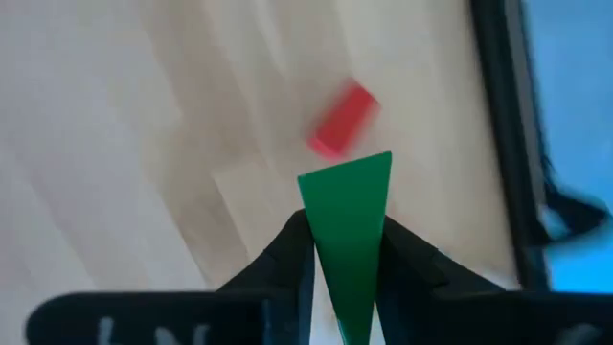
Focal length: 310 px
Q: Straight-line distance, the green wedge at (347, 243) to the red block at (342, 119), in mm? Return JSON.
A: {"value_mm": 184}
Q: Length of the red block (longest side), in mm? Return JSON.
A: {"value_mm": 66}
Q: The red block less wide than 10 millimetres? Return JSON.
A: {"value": false}
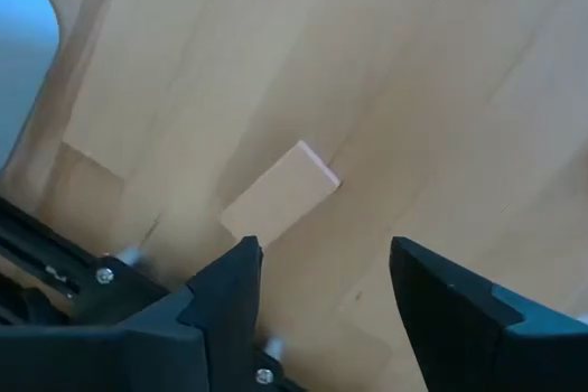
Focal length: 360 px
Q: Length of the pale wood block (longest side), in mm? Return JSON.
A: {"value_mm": 65}
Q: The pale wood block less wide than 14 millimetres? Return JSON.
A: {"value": false}
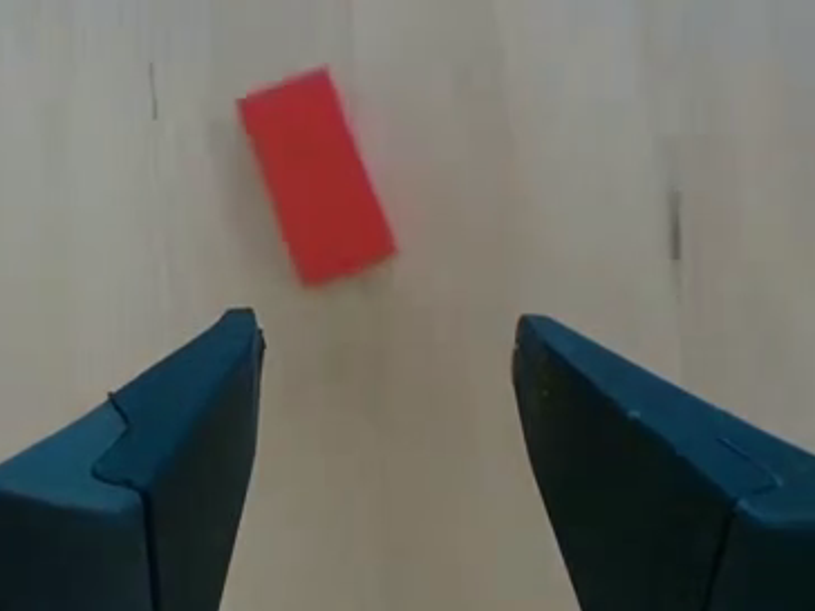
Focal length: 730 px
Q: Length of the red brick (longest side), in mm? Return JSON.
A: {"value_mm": 64}
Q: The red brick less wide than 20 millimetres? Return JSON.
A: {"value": false}
